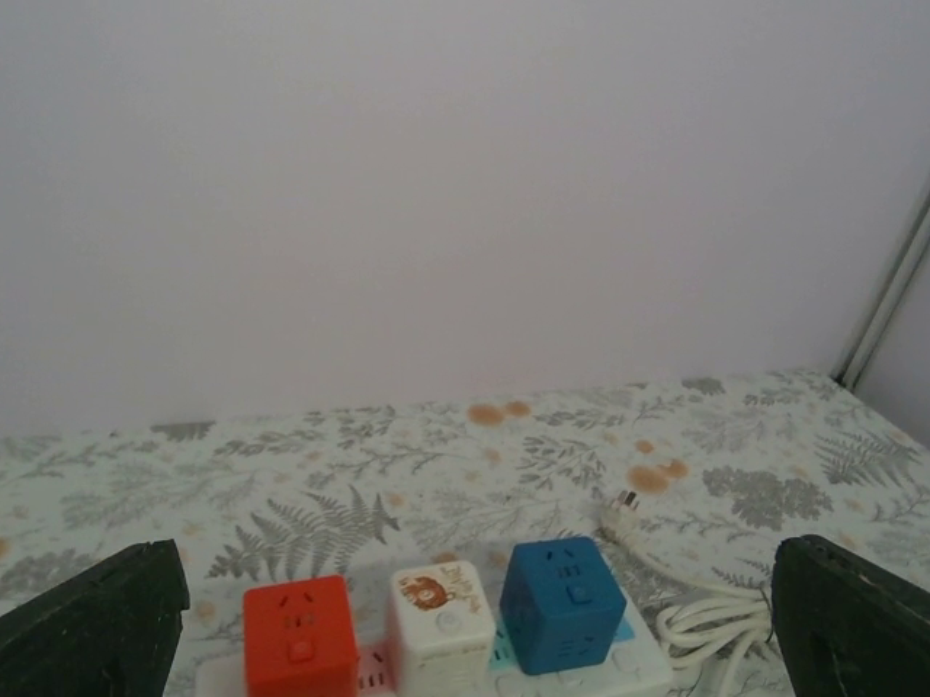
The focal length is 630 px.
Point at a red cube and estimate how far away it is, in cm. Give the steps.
Position in the image: (298, 639)
Endpoints: (244, 636), (353, 636)
Span in the image = 353 - 244 = 109 px
True span ≈ 5.9 cm
Distance from the camera = focal length * true span / span in the image = 630 * 5.9 / 109 = 34.1 cm
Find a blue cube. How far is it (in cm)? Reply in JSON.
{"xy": [561, 603], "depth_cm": 38.2}
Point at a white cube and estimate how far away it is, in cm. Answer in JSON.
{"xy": [439, 622], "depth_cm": 36.3}
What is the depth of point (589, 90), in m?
0.562
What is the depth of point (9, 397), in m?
0.557
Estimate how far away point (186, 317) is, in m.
0.567
